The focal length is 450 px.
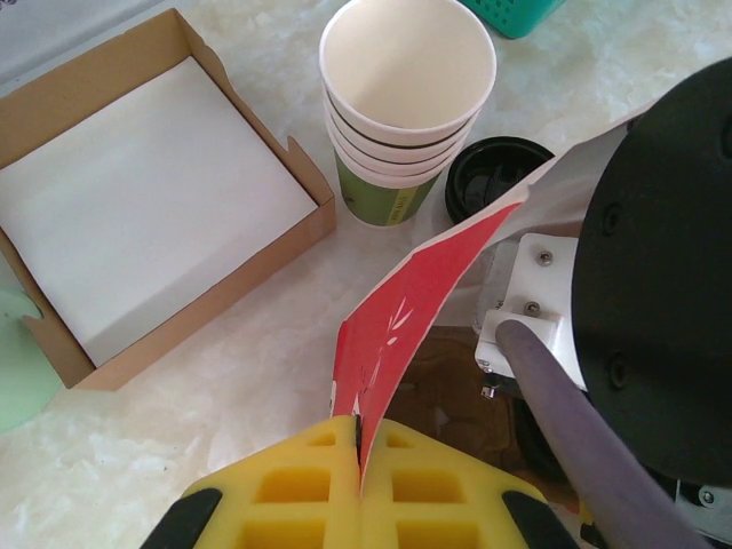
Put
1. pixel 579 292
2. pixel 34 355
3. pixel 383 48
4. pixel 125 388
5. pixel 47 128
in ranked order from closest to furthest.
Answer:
pixel 579 292 → pixel 383 48 → pixel 34 355 → pixel 125 388 → pixel 47 128

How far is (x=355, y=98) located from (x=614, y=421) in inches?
9.94

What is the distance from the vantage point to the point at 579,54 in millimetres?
418

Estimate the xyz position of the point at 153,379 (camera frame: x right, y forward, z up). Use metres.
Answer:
(-0.149, 0.325, -0.073)

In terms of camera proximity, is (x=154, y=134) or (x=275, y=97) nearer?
(x=154, y=134)

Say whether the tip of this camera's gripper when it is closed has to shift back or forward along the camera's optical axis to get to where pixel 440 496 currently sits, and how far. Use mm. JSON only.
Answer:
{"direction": "back", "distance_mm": 21}

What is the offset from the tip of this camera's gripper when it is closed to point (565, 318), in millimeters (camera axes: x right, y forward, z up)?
(67, 53, 21)

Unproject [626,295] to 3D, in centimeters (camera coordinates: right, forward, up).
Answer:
(4.2, 7.0, -0.3)

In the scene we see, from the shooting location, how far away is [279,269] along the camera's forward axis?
34.8cm

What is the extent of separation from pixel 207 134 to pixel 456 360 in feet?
0.878

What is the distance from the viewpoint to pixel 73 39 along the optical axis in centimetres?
41.8

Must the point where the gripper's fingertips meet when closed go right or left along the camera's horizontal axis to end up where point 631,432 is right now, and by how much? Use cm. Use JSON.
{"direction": "right", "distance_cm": 4.0}

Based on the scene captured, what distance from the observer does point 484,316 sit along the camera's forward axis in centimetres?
15.9

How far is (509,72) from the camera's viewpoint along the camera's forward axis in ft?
1.343

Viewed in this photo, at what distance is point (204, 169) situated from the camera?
361 mm

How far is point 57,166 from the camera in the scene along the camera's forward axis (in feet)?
1.168

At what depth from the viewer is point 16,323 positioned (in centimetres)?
28.1

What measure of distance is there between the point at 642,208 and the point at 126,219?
0.359 metres

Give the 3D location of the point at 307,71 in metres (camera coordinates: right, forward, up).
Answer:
(-0.046, 0.403, 0.186)

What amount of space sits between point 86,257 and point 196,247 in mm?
82

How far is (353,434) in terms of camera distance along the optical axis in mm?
83

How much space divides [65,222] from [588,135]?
440 mm

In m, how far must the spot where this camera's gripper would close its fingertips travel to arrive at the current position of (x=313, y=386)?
0.240

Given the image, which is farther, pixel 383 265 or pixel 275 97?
pixel 275 97

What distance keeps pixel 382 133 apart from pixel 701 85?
0.536ft

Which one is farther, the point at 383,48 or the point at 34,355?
the point at 34,355

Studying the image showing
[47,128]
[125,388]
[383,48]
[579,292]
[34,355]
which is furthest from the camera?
[47,128]
